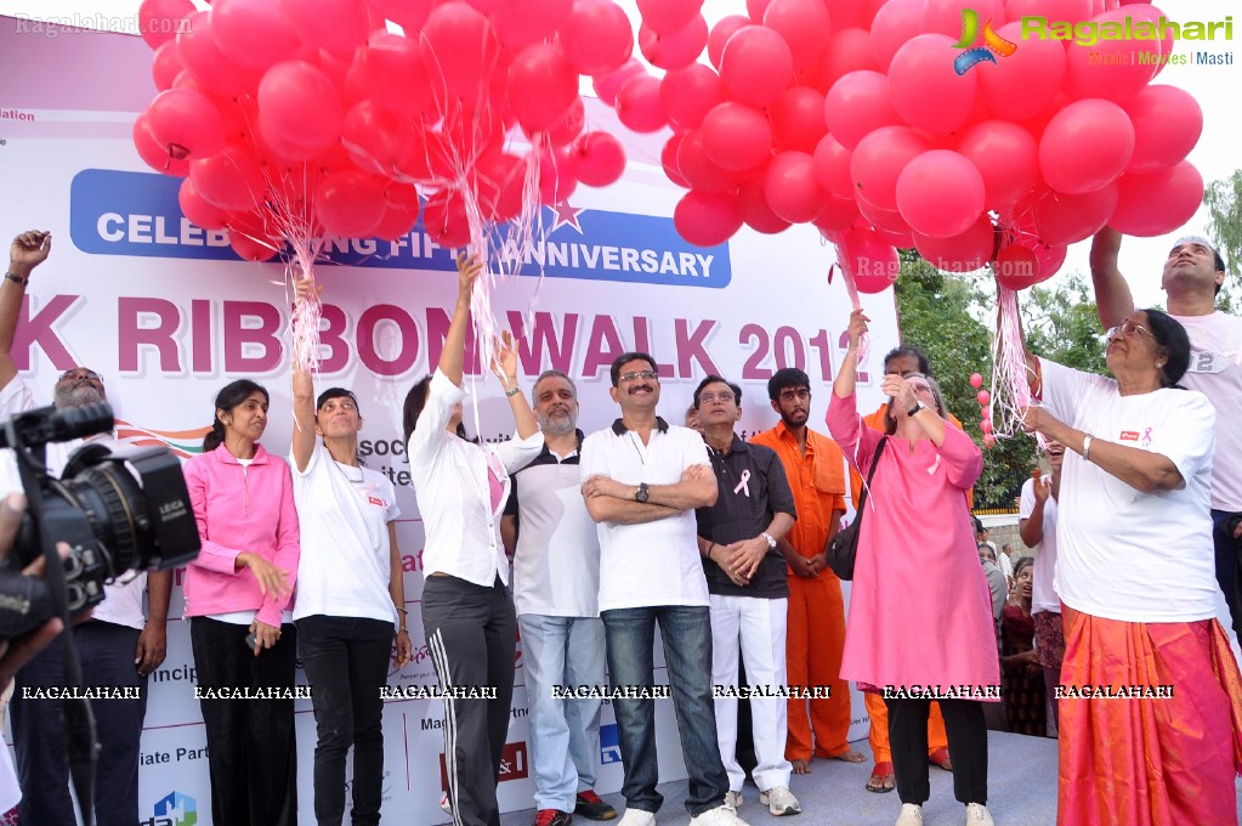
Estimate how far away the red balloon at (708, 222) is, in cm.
363.9
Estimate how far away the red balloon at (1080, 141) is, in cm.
257.6
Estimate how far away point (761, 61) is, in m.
3.090
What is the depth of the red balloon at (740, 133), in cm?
320.5
